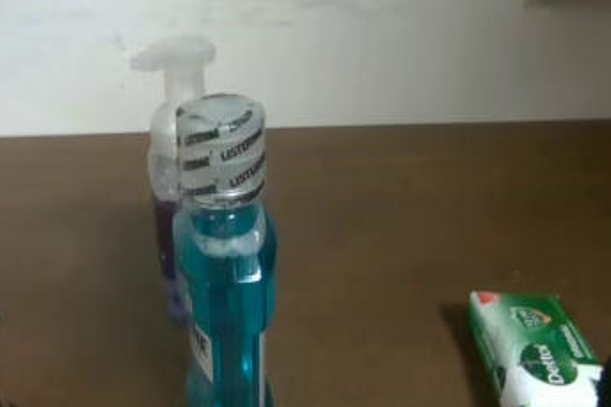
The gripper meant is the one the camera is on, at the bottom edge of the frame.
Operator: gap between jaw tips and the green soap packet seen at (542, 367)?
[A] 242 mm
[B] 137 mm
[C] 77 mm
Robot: A
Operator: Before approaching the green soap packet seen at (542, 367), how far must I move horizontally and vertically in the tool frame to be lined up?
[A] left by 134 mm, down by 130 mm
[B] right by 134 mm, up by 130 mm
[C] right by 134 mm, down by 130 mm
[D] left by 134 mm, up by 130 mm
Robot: C
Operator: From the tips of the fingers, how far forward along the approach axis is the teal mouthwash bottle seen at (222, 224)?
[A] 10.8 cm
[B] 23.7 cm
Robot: A
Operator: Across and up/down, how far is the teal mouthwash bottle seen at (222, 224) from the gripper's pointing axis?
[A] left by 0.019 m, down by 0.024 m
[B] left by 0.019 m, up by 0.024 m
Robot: A
